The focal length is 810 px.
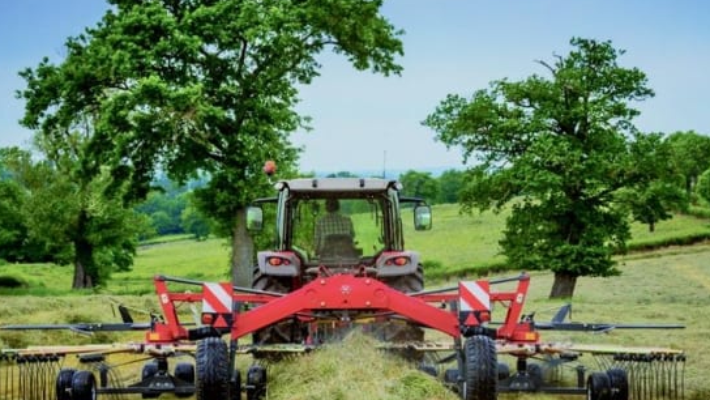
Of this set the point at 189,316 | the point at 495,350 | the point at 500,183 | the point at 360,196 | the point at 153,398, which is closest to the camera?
the point at 495,350

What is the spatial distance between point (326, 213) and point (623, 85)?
1721cm

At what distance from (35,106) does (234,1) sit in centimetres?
606

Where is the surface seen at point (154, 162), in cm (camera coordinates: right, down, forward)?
(-533, -99, 2152)

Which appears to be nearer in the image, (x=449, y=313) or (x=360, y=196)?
(x=449, y=313)

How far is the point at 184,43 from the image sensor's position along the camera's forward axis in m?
19.8

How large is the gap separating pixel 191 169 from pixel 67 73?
4056 millimetres

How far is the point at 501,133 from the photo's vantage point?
24.9 meters

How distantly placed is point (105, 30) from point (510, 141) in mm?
12368

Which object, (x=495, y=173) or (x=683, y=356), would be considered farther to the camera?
(x=495, y=173)

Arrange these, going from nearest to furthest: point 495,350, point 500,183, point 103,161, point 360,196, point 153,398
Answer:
point 495,350
point 153,398
point 360,196
point 103,161
point 500,183

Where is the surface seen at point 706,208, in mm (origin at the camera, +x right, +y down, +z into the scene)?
(22053, 529, 51865)

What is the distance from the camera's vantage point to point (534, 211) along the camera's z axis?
82.0ft

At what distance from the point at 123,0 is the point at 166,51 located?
279cm

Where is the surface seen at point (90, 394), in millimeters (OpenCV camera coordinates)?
(-2631, 1929, 8037)

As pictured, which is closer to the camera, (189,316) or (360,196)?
(360,196)

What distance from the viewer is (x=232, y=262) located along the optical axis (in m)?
22.3

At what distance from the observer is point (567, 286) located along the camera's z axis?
83.5 feet

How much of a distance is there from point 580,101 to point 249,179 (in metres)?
10.3

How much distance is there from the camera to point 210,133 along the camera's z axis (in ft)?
69.0

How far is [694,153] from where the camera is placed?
240ft

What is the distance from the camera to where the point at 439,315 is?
296 inches

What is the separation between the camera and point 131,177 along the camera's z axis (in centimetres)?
2152
